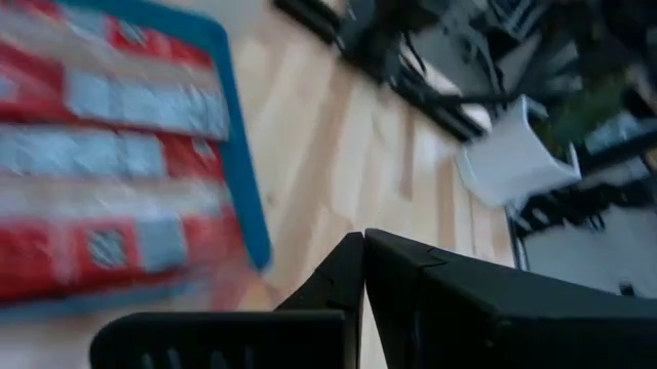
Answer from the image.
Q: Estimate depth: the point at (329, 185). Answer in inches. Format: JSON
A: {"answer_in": 16.6}
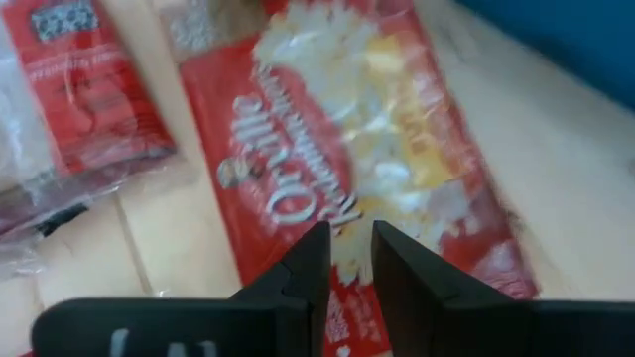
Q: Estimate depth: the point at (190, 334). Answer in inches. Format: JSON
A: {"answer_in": 1.3}
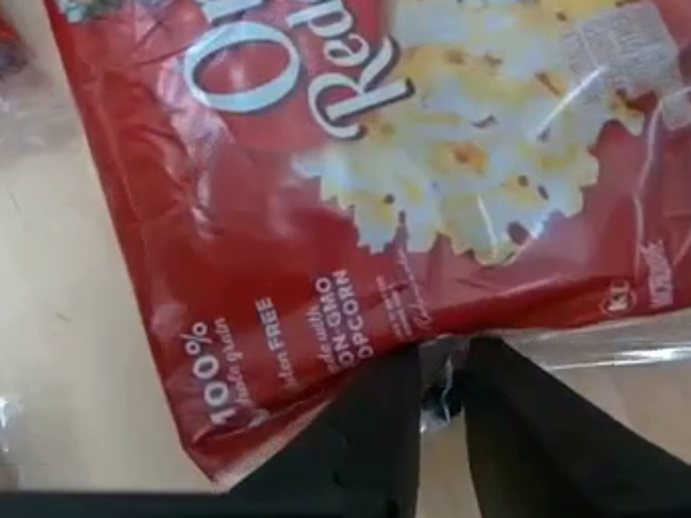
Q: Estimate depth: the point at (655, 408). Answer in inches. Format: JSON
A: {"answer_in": 4.2}
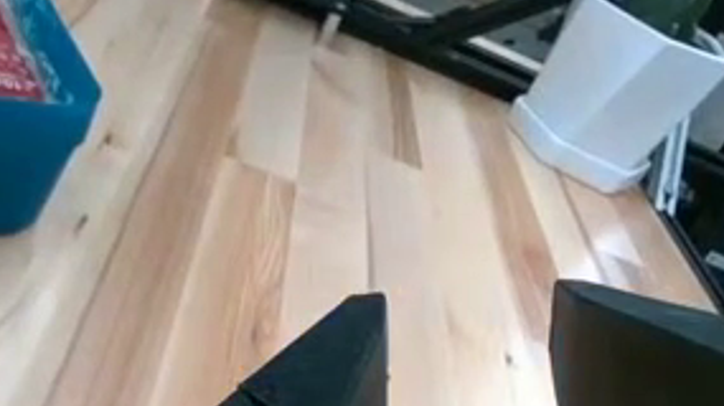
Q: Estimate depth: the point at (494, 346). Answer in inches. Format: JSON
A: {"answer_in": 17.6}
